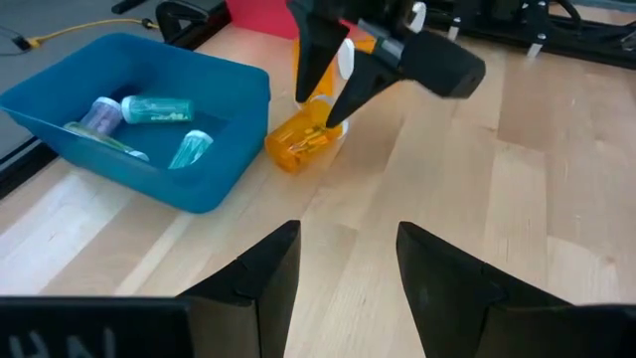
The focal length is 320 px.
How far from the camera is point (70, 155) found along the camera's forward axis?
0.276 m

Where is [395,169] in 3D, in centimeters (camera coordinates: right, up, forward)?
(6.9, 1.2, 30.1)

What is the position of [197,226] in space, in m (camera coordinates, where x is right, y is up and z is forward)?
(-0.100, -0.036, 0.260)

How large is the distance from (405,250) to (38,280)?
0.271 m

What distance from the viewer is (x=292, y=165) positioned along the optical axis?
290mm

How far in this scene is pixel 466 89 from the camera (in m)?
0.213

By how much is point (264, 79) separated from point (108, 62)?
0.171m

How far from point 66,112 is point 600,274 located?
0.469 m

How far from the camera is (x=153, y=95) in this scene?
34.9cm

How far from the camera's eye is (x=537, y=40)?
0.417m

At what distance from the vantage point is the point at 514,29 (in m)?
0.427

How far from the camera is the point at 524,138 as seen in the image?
0.329 metres

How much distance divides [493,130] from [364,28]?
18.6cm

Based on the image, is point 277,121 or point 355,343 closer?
point 355,343

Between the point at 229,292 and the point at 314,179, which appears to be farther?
the point at 314,179

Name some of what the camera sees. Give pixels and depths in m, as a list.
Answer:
- blue bin (220, 169): 0.249 m

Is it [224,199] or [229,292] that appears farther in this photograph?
[224,199]

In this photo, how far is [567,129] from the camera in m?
0.339
